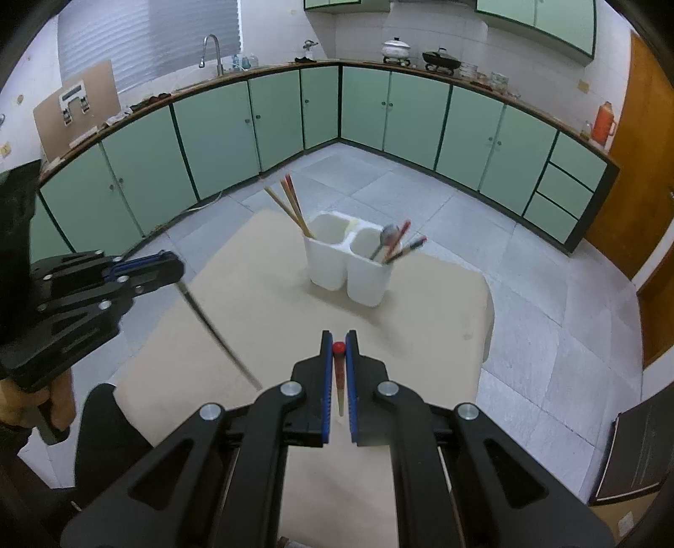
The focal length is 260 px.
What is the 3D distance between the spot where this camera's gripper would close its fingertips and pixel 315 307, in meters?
0.327

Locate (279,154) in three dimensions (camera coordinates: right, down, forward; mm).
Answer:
(-433, -892, 1708)

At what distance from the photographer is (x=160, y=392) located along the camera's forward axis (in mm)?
333

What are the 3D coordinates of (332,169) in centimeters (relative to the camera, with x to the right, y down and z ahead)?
(-4.5, -78.8, 179.6)

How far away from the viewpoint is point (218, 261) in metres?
0.521

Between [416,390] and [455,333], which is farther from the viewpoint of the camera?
[455,333]

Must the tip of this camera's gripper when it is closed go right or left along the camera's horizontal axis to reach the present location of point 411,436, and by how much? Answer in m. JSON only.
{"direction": "right", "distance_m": 0.019}

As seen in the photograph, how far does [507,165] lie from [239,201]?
1746mm

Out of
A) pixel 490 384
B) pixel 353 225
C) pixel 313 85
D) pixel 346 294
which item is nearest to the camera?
pixel 353 225

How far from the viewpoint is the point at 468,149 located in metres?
1.424

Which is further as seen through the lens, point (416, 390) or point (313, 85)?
point (313, 85)

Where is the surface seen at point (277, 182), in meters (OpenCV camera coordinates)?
(-0.418, -0.649, 1.674)

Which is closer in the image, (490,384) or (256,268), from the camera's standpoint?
(256,268)

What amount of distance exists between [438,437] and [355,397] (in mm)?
30

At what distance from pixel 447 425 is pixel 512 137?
5.705ft

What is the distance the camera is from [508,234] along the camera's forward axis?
138.0cm

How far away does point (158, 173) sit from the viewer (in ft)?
3.658

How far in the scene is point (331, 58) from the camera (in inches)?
76.16

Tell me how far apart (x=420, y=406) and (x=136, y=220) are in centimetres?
165.1

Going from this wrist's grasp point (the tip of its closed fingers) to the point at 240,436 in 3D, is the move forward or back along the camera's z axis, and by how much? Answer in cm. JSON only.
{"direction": "back", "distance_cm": 6.7}

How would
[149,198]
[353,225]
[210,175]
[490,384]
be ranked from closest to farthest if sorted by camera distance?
[353,225] → [490,384] → [149,198] → [210,175]

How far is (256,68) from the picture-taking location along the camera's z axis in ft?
4.745

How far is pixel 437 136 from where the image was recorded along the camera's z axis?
4.984ft

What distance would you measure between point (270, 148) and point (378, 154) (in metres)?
0.900

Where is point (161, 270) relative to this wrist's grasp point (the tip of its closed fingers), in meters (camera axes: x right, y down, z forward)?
(-0.120, -0.040, 0.017)

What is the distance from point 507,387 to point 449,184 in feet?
4.764

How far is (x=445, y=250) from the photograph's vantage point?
1.266 m
